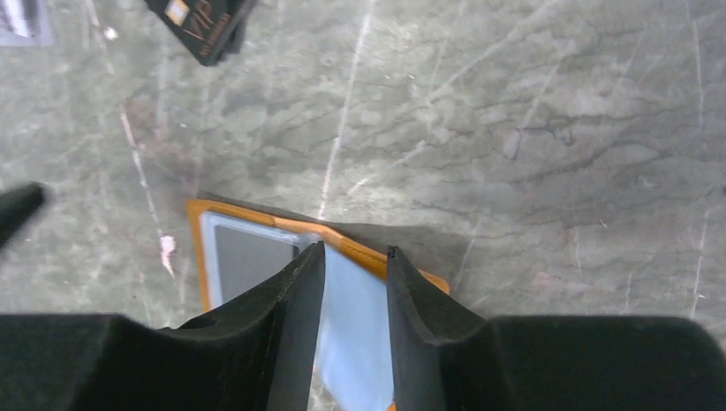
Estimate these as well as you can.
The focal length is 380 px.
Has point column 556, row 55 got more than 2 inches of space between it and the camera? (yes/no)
Yes
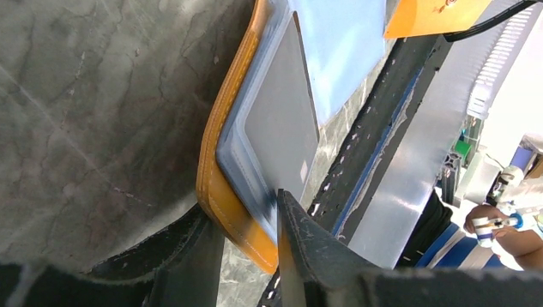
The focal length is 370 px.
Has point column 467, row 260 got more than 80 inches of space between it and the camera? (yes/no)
No
